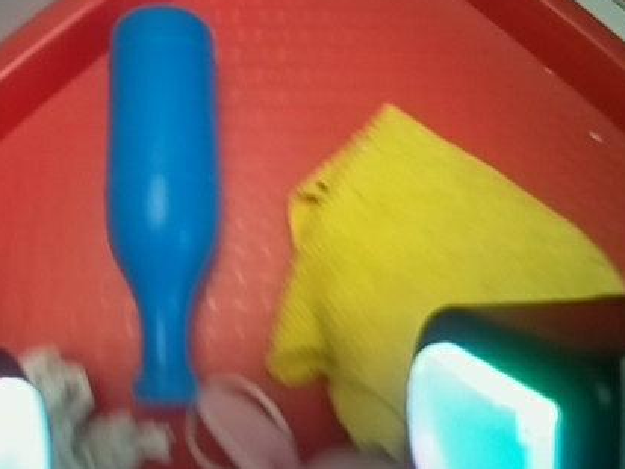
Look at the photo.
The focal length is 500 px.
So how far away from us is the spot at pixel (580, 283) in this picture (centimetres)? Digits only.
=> 15.5
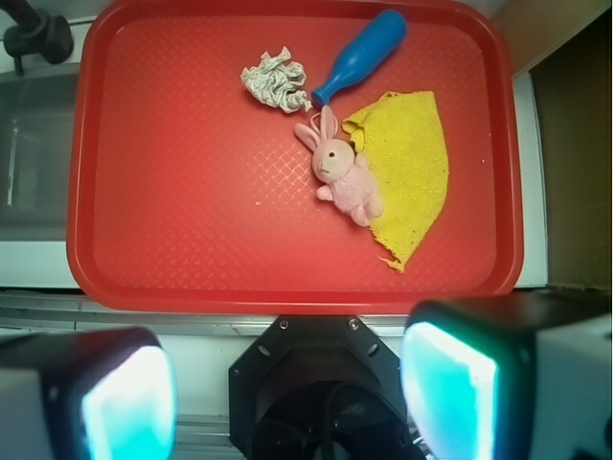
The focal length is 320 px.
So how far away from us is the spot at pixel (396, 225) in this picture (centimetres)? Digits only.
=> 28.6
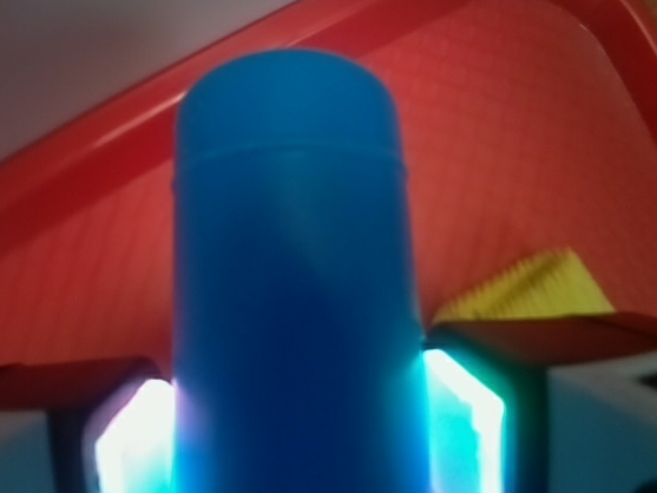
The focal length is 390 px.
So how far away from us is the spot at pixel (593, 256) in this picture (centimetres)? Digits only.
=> 13.7
